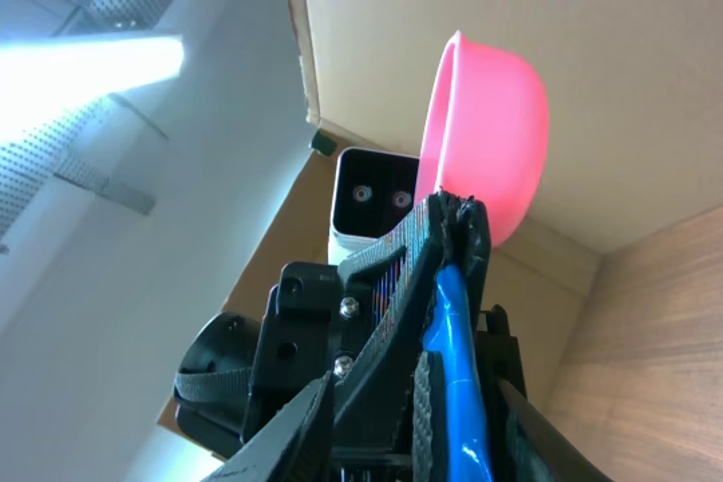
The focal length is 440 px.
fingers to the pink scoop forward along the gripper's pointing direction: 2.1 in.
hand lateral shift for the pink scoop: Right by 0.8 in.
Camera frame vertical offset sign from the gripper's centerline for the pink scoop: Up.
